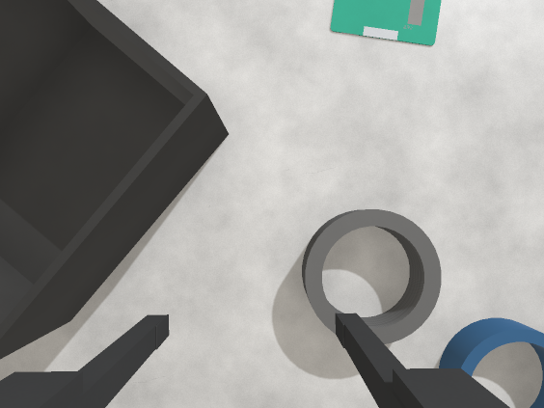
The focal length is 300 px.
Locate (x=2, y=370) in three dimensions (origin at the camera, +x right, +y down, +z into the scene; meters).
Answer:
(-0.223, 0.138, 0.244)

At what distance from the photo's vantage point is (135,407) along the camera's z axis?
0.799ft

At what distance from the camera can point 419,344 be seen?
0.246 meters

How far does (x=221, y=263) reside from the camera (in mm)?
247

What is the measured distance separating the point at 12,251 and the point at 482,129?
396 mm

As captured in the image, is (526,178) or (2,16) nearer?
(2,16)

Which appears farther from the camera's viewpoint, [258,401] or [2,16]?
[258,401]

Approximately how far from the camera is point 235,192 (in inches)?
9.81

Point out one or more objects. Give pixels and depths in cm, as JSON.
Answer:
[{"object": "bin", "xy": [61, 155], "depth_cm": 24.7}, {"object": "card", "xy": [388, 11], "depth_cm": 25.3}]

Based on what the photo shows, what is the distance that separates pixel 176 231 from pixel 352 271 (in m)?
0.149

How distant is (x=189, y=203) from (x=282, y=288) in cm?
10.4

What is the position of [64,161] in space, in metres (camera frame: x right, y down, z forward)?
(-0.169, -0.034, 0.246)

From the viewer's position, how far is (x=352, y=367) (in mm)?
245

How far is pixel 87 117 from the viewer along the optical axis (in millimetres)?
248

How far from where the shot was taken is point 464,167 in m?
0.250

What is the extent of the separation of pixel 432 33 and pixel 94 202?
30.8cm

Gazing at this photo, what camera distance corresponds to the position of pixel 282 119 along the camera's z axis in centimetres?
25.1
